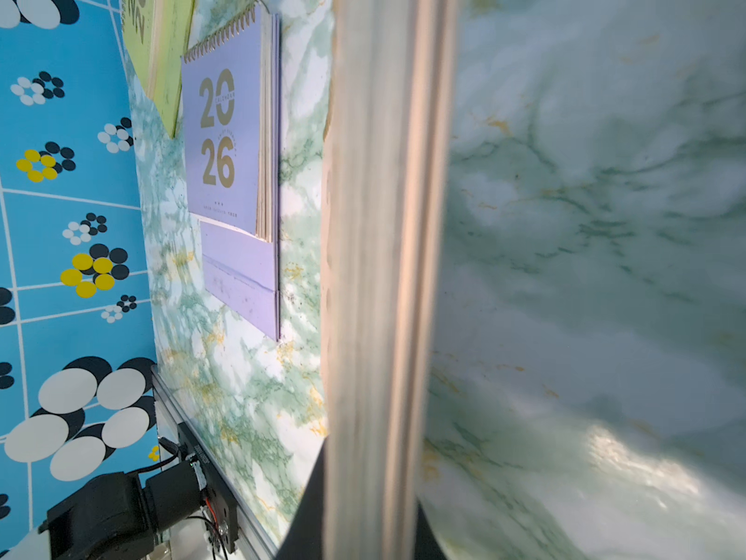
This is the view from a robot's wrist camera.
<question>Does the spiral binding lie on the left-hand or right-hand side of the gripper?</question>
<answer>left</answer>
<question>What forward advance puts the fingertips level with the spiral binding, in metres? Roughly is fine. Just the number.</question>
<answer>0.21</answer>
